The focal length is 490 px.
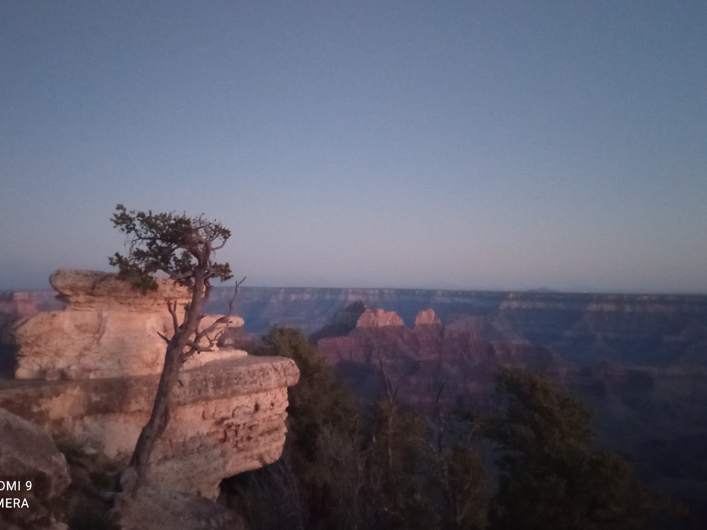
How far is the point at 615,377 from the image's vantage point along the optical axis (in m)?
35.5

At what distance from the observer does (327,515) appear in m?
11.1

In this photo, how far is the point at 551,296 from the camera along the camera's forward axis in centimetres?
5844

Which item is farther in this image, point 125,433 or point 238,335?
point 238,335

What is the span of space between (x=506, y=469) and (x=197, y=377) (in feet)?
20.5

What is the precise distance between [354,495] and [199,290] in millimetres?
3882

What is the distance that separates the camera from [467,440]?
8955mm

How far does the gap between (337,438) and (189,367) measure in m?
3.66

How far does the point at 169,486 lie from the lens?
7.13 metres

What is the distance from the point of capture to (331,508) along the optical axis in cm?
1095

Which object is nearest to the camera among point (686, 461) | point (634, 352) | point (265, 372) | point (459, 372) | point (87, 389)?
point (87, 389)

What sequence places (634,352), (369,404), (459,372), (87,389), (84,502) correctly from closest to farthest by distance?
(84,502) → (87,389) → (369,404) → (459,372) → (634,352)

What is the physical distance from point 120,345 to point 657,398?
1389 inches

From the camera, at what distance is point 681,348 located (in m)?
44.3

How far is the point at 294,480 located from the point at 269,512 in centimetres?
95

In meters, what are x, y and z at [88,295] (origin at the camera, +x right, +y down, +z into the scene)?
(-4.05, 0.47, 7.37)

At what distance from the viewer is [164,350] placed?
7.95m

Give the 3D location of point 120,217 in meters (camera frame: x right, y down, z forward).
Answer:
(-3.39, -0.68, 7.03)

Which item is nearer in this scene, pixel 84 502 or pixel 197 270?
pixel 84 502

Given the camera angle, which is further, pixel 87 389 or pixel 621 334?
pixel 621 334

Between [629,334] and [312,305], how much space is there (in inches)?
1592

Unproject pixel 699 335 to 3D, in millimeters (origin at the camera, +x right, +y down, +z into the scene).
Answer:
(30236, 6183, 44551)

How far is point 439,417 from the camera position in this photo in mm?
7760
